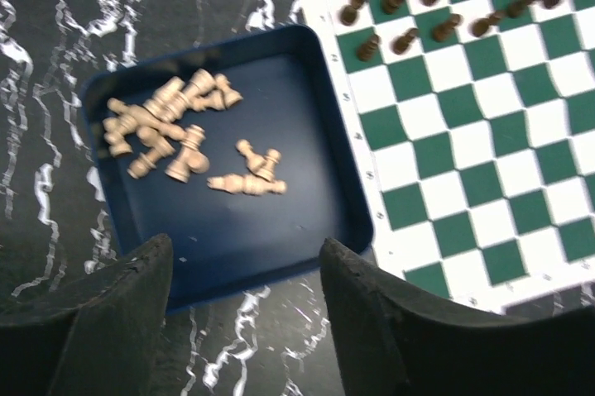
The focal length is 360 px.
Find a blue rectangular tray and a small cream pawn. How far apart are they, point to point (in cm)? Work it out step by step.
Blue rectangular tray: pixel (247, 239), depth ≈ 31.4 cm
Small cream pawn: pixel (265, 173), depth ≈ 30.2 cm
Offset in the image plane ≈ 5.9 cm
Depth offset = 31.4 − 30.2 = 1.2 cm
Straight-line distance = √(offset in the image plane² + depth offset²) = √(5.9² + 1.2²) = 6.0 cm
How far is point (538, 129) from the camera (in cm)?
32.4
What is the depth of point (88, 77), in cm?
31.4
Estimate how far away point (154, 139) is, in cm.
29.9
